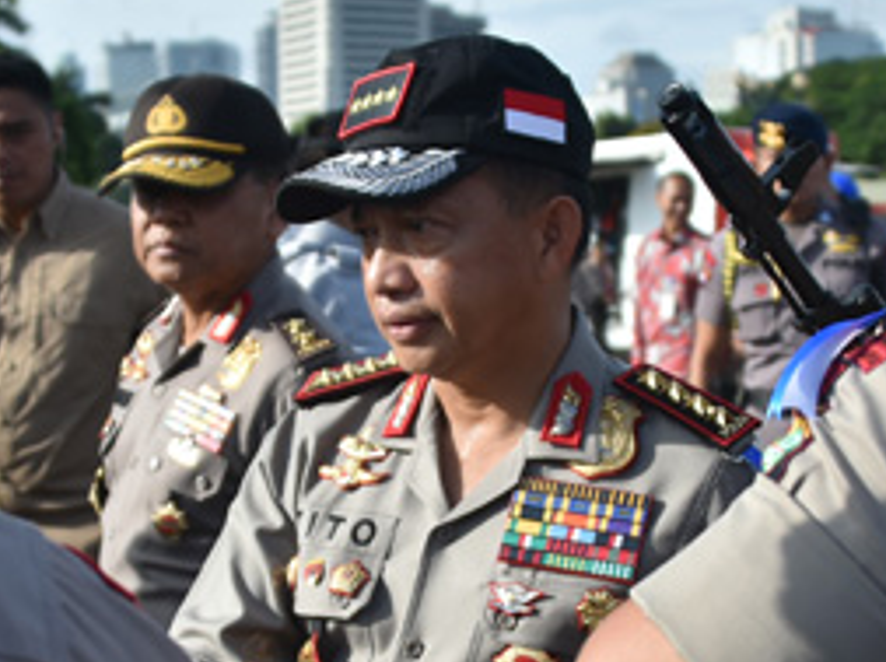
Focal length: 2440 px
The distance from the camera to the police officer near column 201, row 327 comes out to 296 cm.
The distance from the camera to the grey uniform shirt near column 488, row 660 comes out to 211 cm.
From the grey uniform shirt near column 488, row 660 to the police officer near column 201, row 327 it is 98 cm.
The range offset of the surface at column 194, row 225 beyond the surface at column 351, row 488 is 66 cm.
